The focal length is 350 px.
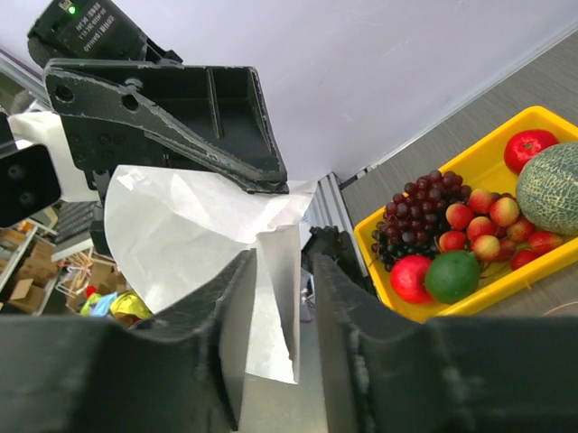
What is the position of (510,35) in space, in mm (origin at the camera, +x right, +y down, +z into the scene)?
(465, -381, 738)

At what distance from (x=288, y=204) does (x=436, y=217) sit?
464 millimetres

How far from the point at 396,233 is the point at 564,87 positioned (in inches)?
15.73

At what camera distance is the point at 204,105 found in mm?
189

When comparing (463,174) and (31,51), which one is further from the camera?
(463,174)

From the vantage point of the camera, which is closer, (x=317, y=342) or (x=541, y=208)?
(x=541, y=208)

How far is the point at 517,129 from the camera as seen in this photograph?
1.899 ft

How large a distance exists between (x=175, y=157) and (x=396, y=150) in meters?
0.739

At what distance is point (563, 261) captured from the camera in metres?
0.448

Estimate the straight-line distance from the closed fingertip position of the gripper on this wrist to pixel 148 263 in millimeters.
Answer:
85

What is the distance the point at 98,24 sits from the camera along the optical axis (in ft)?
0.727

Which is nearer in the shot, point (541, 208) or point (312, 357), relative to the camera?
point (541, 208)

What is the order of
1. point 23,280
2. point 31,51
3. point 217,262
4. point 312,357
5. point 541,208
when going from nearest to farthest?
1. point 217,262
2. point 31,51
3. point 541,208
4. point 312,357
5. point 23,280

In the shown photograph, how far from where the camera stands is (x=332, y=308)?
0.285ft

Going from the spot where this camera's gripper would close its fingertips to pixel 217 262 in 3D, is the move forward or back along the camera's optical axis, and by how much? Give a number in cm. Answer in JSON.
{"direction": "forward", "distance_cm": 2.0}

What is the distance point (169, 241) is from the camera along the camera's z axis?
0.585 ft

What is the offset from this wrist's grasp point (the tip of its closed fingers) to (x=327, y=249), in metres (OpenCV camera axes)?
(0.067, 0.040, 0.467)

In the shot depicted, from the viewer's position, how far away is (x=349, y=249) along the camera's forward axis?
0.732m

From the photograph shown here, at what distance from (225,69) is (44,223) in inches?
185.26

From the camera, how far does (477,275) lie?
1.545 ft

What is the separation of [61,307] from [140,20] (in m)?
3.634

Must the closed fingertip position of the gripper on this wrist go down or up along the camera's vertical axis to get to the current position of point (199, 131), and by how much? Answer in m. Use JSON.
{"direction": "up", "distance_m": 0.059}

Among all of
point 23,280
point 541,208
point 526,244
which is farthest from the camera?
point 23,280

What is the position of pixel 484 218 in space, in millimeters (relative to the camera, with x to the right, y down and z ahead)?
(285, 4, 516)

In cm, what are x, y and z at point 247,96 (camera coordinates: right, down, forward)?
(-2.4, -6.7, 19.8)

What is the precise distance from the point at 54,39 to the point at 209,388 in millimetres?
242

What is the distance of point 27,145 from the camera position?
0.199 metres
